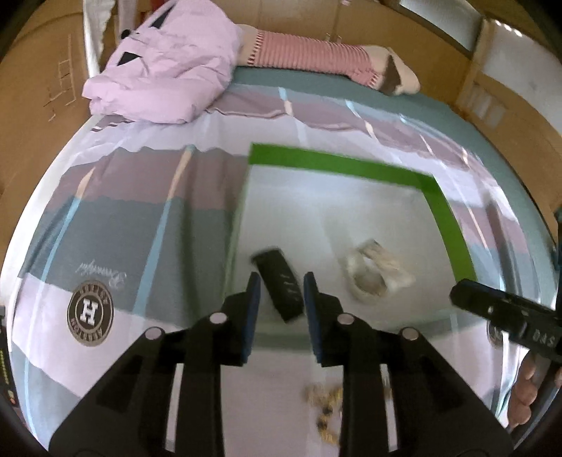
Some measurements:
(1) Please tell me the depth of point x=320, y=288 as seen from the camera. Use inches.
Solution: 8.8 inches.
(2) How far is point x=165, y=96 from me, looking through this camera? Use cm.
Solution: 32.7 centimeters.
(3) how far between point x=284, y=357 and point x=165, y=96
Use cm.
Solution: 46.5 centimeters.
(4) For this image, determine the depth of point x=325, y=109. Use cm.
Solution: 48.1 centimeters.
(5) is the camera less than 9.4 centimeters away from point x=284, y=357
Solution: No.
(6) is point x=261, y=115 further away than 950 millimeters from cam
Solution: No.
